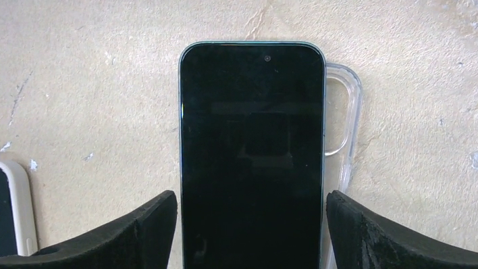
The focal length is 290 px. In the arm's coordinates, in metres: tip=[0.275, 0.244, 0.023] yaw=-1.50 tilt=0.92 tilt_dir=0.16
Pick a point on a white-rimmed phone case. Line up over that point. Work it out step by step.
White-rimmed phone case: at (21, 206)
Going straight down, the gripper lands at: (252, 196)
Offset right in the picture ≈ -0.135 m
Offset up in the picture ≈ -0.007 m
Picture right, in the arm's axes = (cos(yaw), sin(yaw)) = (cos(-1.50), sin(-1.50)) = (0.071, -0.997)
Picture up, in the arm's axes = (-sin(yaw), cos(yaw)) = (0.997, 0.071)
Move = offset right × picture right + offset up × picture up = -0.135 × (0.071, -0.997) + (-0.007) × (0.997, 0.071) = (-0.017, 0.134) m
New position = tip + move = (0.275, 0.244) + (-0.017, 0.134) = (0.258, 0.378) m
Distance to move = √((-0.017)² + 0.134²) = 0.135 m
Lined up already (within 0.02 m)? 0.135 ≥ 0.02, so no
